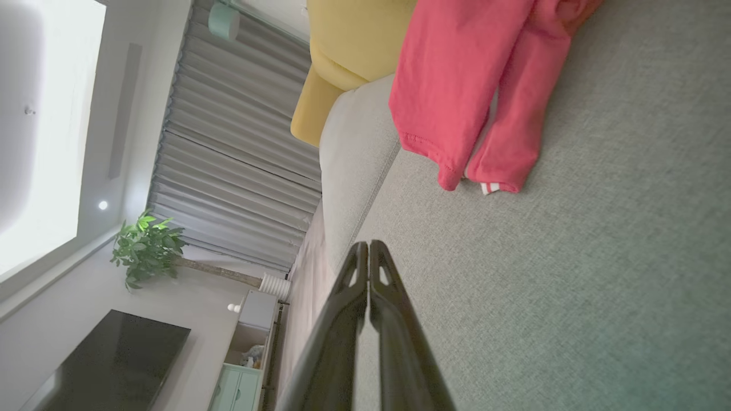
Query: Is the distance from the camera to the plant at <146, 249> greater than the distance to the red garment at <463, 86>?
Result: Yes
